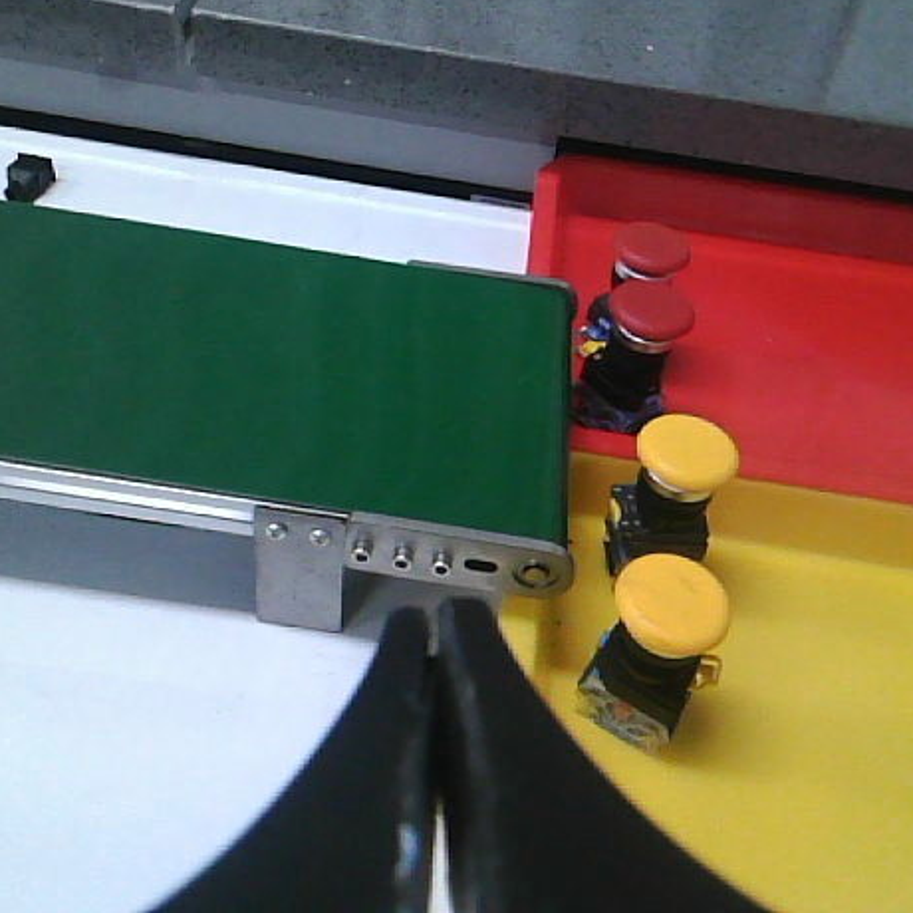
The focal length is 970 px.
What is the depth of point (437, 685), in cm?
9.2
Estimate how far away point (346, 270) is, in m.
0.439
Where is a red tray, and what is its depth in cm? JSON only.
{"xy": [878, 346], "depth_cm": 54.6}
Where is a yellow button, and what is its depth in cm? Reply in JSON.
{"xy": [673, 606], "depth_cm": 31.8}
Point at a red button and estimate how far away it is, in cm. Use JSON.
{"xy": [648, 247], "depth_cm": 46.2}
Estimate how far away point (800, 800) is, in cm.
35.2
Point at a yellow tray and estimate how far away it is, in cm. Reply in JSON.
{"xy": [872, 763], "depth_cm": 36.5}
